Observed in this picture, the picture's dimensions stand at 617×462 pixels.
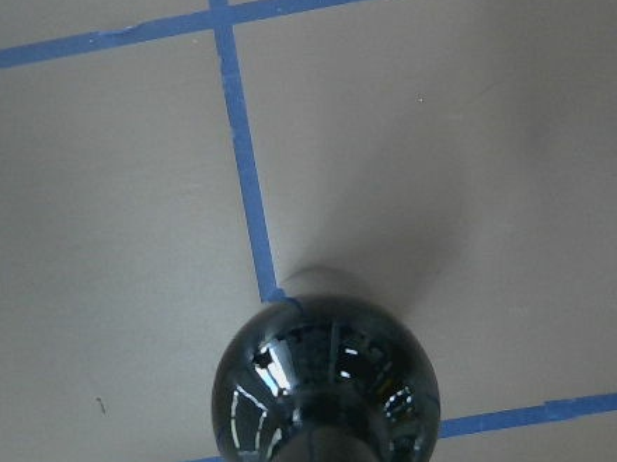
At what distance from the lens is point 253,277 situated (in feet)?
1.155

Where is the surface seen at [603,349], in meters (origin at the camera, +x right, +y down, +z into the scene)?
(0.159, 0.064, 0.346)

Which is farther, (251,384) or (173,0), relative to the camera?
(173,0)

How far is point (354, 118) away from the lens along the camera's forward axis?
1.139 feet

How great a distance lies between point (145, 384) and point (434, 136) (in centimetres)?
20.8

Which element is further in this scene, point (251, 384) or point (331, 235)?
point (331, 235)

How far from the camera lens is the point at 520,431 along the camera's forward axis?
34.9 cm

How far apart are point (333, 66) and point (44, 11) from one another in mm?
156

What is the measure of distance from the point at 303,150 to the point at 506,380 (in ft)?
0.546

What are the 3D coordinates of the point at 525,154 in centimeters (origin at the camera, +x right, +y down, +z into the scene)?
(11.4, -4.0, 34.4)

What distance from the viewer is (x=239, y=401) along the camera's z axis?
19.3cm

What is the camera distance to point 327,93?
347mm

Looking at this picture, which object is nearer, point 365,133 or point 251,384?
point 251,384

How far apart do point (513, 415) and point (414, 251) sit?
0.106 m

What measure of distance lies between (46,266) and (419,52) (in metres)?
0.232

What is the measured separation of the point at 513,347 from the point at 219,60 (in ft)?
0.724

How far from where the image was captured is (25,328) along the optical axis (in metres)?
0.358

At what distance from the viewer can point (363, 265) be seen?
350 mm

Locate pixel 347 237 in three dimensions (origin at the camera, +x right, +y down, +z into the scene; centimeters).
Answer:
(2.1, 0.3, 34.9)

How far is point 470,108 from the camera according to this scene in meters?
0.345

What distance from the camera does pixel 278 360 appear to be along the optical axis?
193 mm
